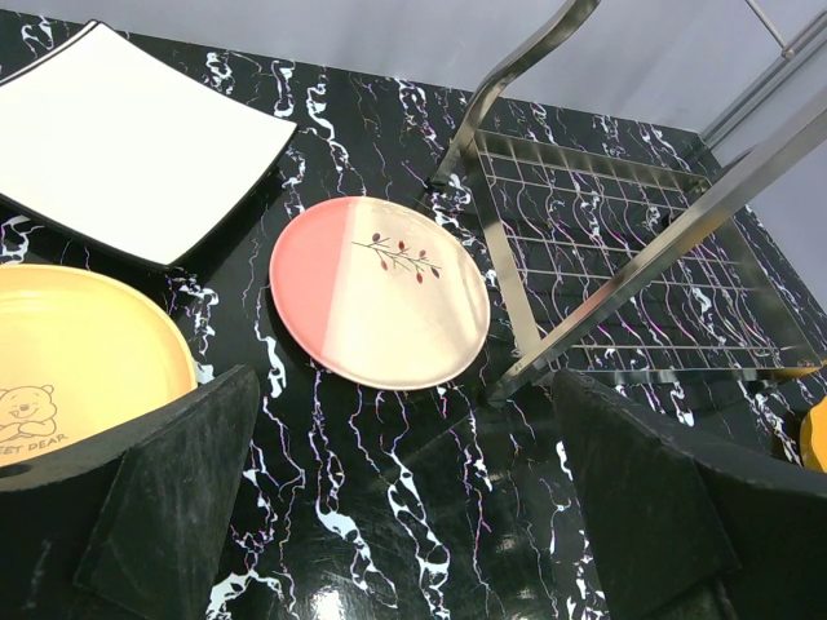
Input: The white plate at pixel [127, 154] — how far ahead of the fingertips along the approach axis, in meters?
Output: 0.294
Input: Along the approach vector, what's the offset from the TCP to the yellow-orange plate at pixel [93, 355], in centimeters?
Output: 11.8
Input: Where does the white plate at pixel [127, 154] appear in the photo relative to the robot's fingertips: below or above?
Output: above
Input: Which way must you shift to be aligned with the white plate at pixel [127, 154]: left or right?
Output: left
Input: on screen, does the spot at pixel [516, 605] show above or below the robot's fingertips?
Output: below
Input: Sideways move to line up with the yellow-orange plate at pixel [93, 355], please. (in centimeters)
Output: 22.0 to the left
